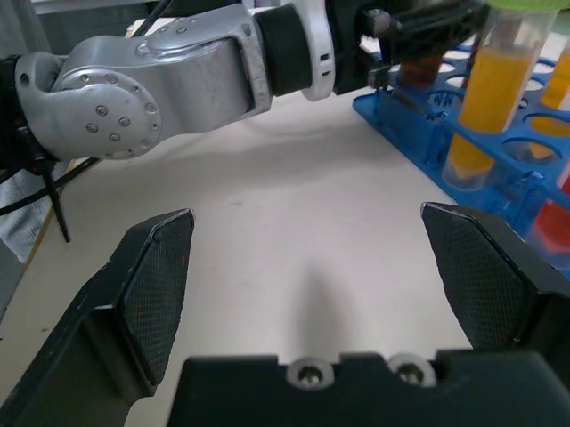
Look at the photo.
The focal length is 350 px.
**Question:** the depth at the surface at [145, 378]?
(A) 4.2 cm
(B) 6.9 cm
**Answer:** (B)

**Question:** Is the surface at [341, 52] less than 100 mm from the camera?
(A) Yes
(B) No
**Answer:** (B)

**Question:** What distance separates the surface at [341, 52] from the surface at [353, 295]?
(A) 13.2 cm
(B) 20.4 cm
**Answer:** (A)

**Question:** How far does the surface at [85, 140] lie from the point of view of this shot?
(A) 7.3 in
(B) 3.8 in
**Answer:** (A)

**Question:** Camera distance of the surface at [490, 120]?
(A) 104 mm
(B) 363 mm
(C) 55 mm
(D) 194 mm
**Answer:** (D)

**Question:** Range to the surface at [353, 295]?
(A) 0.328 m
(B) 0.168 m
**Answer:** (B)

